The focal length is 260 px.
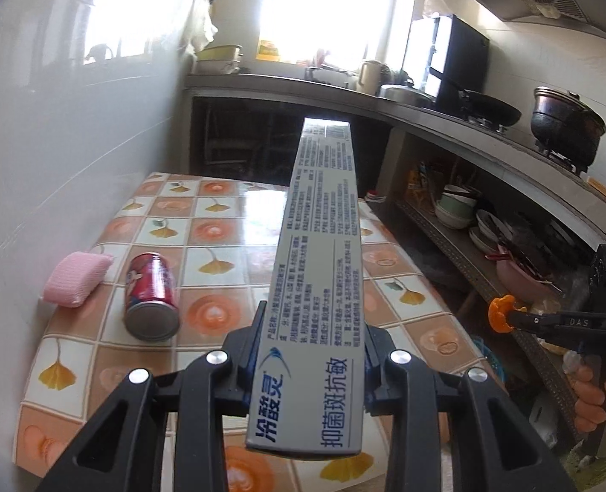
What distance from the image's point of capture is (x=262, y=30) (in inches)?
48.21

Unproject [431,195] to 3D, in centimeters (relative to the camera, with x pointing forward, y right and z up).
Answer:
(101.0, 54.5, 21.5)

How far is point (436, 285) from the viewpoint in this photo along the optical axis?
1161mm

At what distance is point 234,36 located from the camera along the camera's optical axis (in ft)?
3.913

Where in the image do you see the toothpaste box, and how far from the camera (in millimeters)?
(318, 283), 96 millimeters

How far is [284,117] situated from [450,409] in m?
1.519

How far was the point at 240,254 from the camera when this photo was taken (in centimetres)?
42.4

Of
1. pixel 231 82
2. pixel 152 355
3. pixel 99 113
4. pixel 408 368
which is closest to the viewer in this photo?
pixel 408 368

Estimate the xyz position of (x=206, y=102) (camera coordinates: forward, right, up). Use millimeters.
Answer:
(1289, -559, 827)

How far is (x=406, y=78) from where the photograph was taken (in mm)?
1287

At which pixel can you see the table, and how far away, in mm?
(201, 231), 458 mm

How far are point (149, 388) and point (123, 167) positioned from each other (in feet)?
2.032

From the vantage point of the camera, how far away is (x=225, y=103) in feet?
4.389

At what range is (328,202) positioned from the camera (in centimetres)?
12.4

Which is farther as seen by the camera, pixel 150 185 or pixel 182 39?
pixel 182 39

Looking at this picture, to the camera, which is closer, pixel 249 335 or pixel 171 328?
pixel 249 335

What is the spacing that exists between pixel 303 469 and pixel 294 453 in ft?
0.606

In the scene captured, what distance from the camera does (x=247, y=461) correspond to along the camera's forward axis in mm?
171

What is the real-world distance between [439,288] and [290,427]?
129.1 centimetres
